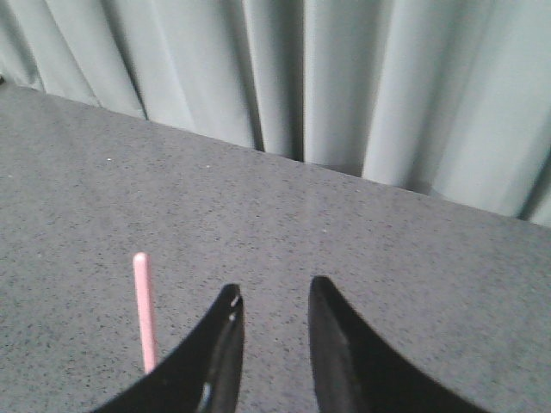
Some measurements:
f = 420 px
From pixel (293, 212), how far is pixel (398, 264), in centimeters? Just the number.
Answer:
13.8
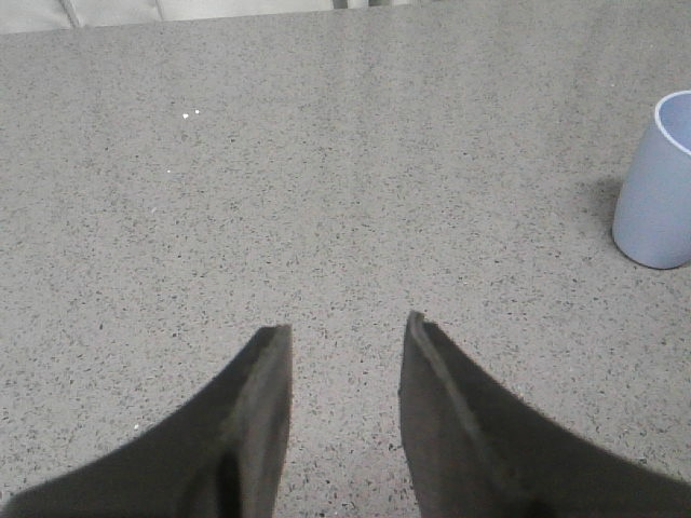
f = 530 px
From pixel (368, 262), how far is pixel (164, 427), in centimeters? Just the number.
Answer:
31.0
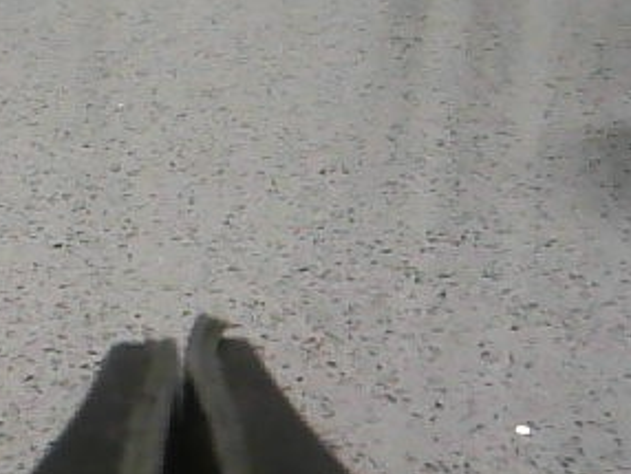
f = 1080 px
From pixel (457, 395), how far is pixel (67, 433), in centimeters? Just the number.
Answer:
16.0
